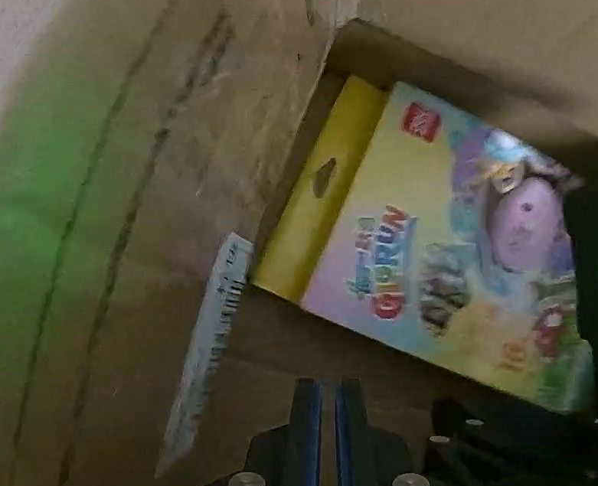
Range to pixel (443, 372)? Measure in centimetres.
21.8 cm

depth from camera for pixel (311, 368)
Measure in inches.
8.6 in

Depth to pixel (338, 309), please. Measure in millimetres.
207 mm

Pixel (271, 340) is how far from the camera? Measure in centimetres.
21.9 cm

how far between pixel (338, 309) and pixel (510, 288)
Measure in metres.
0.083 m

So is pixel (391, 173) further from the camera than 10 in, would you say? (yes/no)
No

